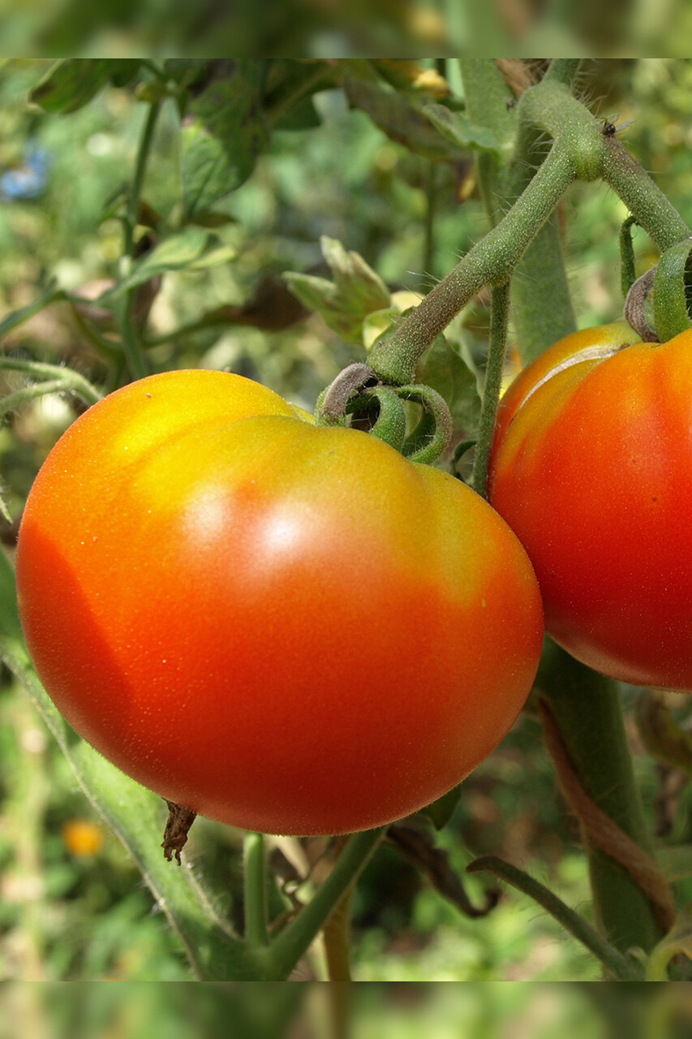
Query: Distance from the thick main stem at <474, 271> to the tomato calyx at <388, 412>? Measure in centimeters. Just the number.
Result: 2.7
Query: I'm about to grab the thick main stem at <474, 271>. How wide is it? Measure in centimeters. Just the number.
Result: 0.7
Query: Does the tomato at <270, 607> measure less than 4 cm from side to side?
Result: No
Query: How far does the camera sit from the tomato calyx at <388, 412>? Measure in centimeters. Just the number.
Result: 24.1
